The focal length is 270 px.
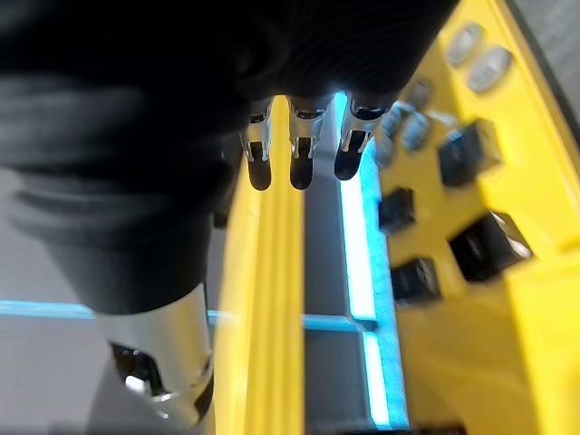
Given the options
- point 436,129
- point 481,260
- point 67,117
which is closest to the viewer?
point 67,117

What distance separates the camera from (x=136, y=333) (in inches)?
3.09

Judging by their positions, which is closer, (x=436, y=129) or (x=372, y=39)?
(x=372, y=39)

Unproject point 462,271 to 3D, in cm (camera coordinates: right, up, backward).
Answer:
(33.6, -8.0, -51.6)

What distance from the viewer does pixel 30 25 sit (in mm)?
36

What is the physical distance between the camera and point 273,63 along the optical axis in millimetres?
56

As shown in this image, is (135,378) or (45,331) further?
(45,331)

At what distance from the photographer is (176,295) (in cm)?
7.6

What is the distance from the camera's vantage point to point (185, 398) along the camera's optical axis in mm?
99

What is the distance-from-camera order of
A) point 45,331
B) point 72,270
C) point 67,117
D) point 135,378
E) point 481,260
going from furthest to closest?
point 45,331, point 481,260, point 135,378, point 72,270, point 67,117

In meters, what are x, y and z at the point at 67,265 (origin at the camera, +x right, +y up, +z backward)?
(-0.051, -0.009, -0.065)

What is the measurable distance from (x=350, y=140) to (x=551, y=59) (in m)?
0.791

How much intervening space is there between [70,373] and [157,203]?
1001 mm

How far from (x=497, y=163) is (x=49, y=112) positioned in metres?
0.612

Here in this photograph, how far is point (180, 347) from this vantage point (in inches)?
3.48

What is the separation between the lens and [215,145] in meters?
0.060

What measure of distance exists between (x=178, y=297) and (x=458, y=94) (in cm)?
72.3

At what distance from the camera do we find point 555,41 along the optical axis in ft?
1.907

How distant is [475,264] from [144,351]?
22.31 inches

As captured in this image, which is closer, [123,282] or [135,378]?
[123,282]

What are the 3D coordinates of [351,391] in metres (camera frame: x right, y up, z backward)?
(0.225, -0.538, -0.914)

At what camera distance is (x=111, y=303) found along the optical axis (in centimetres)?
7.1
